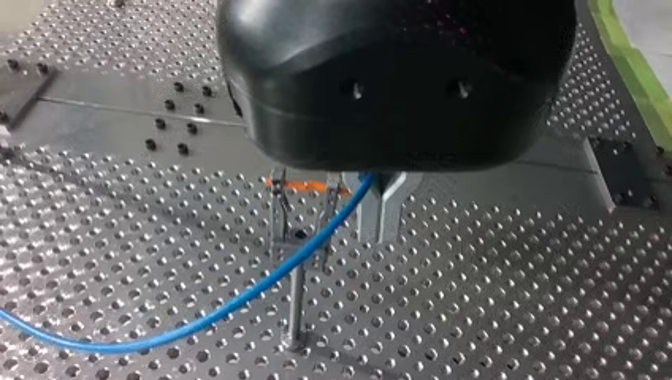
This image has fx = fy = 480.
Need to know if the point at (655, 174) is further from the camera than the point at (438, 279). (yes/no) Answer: yes
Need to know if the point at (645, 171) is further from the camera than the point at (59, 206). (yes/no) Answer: yes
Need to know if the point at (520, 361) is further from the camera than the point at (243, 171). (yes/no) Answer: no
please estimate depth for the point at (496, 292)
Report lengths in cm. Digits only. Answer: 39.7
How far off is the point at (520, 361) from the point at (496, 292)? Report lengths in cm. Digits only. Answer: 5.9
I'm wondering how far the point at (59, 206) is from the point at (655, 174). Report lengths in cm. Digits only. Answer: 58.4
